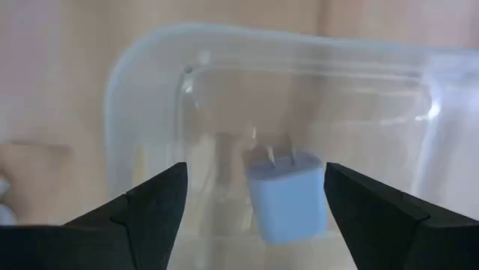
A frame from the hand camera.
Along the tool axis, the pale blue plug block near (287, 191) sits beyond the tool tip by 2.8 cm.
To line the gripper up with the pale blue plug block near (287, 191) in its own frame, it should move 1.8 cm to the right and 2.7 cm down.
